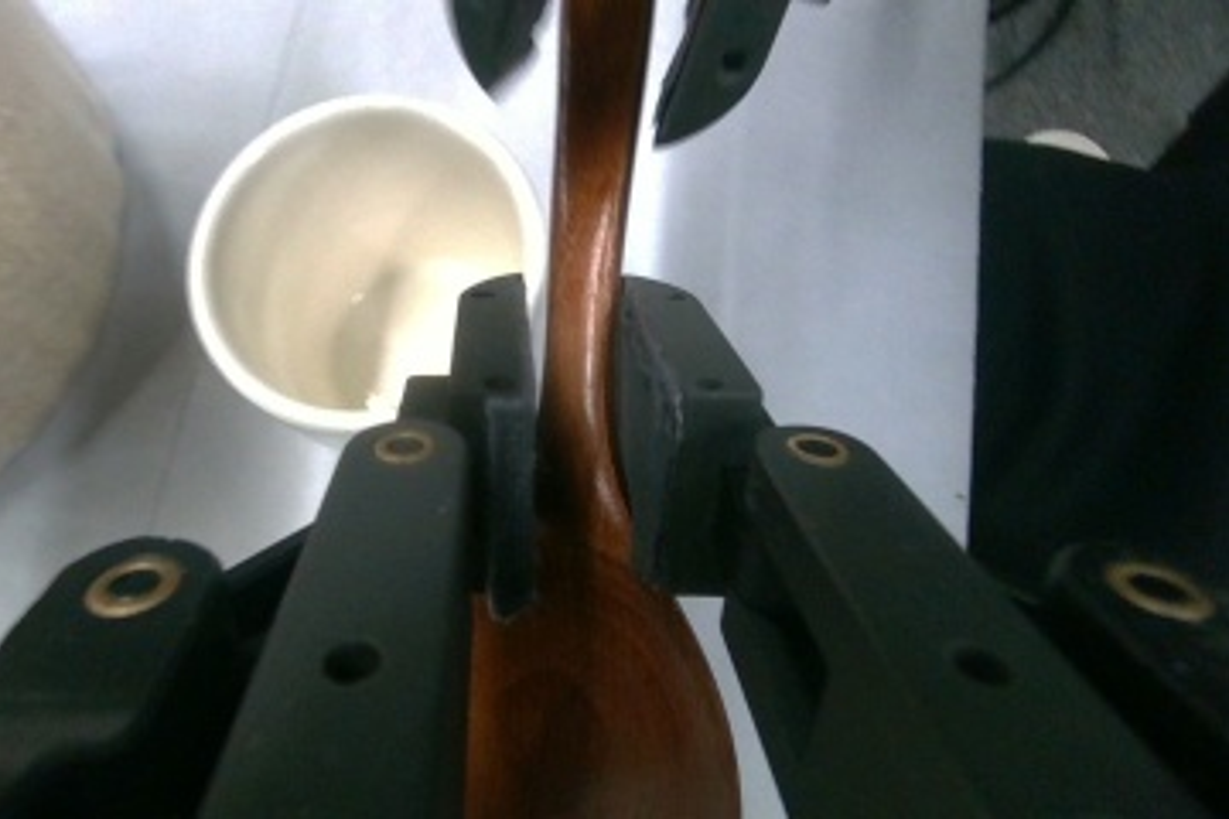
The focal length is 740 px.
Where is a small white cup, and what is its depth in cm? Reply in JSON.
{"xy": [370, 213], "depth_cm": 16.5}
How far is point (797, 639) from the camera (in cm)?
7.1
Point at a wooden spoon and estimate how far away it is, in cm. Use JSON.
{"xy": [602, 677], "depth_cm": 9.8}
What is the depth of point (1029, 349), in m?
0.273
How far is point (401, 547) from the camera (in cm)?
6.5
